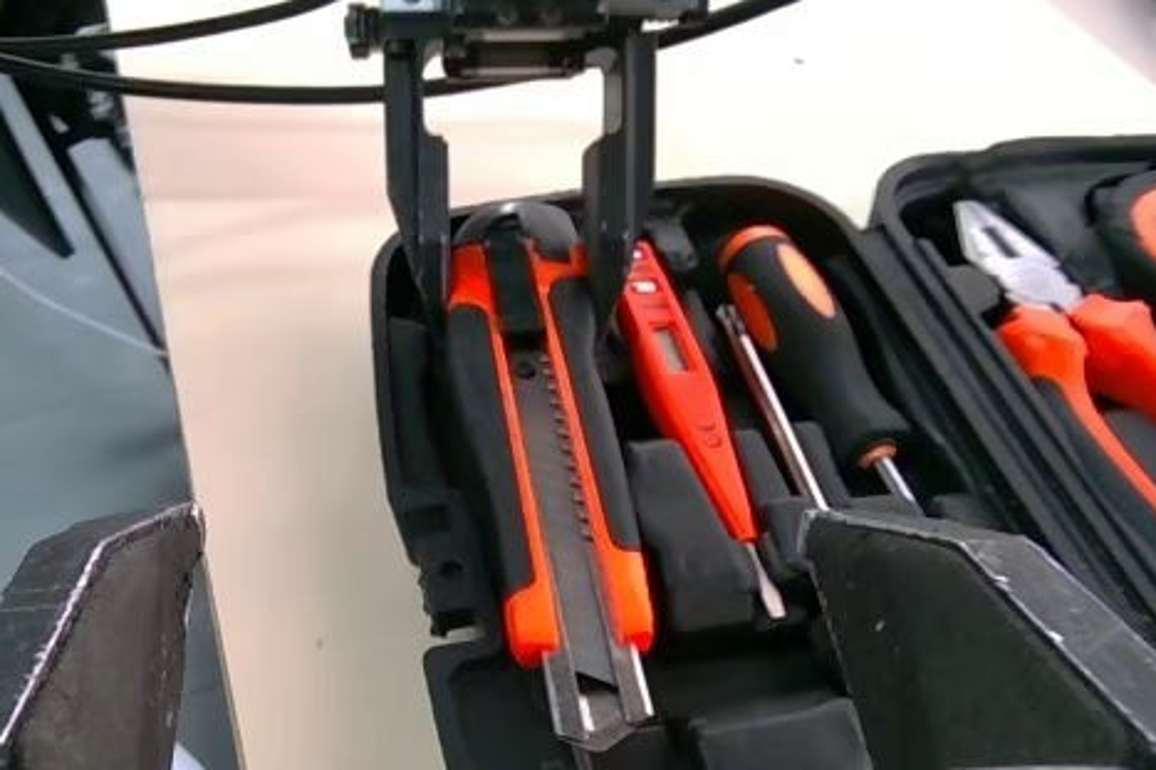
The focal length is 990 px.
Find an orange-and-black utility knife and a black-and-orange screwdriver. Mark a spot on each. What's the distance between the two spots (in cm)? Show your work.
Orange-and-black utility knife: at (518, 313), depth ≈ 24.0 cm
Black-and-orange screwdriver: at (783, 300), depth ≈ 26.4 cm
Gap in the image plane ≈ 7.3 cm
Depth gap = 26.4 - 24.0 = 2.4 cm
Distance = sqrt(gap in the image plane^2 + depth gap^2) = sqrt(7.3^2 + 2.4^2) = 7.7 cm
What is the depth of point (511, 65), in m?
0.241
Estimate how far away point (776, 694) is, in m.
0.207
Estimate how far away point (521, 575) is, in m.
0.199
